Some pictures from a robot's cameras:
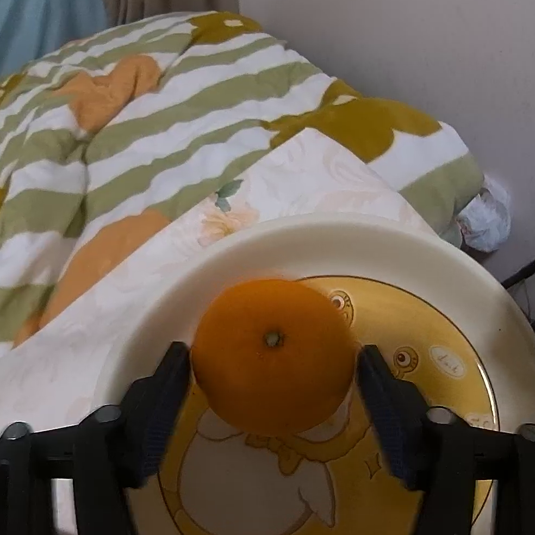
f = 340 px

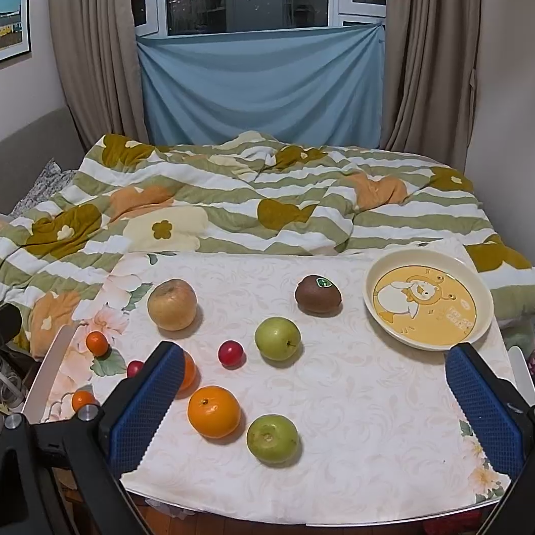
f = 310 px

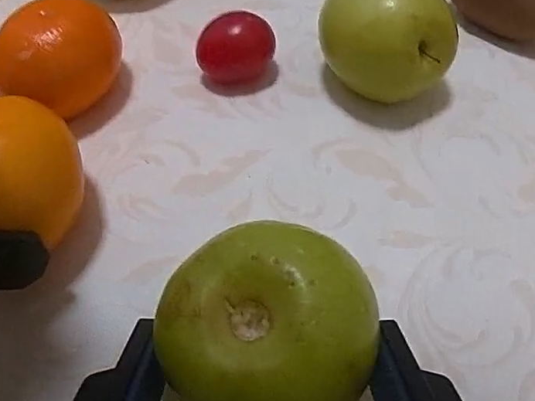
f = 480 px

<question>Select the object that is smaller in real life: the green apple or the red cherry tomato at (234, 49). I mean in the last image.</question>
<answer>The red cherry tomato.</answer>
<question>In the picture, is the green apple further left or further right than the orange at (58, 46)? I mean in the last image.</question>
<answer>Right.</answer>
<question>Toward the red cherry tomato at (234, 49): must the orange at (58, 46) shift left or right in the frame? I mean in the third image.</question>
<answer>Right.</answer>
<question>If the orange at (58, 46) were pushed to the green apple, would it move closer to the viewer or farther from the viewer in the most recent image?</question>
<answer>Closer.</answer>
